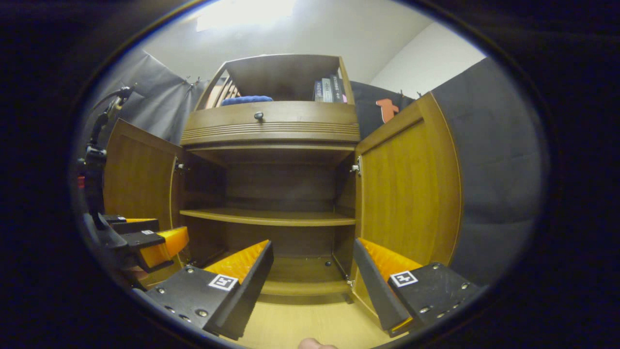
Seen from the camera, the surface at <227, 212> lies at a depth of 456 millimeters.
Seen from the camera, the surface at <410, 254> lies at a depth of 172 millimeters.
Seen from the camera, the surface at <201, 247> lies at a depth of 407 millimeters.
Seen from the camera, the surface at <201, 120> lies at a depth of 363 millimeters.
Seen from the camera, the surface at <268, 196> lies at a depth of 714 millimeters.
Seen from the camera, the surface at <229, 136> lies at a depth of 366 millimeters.
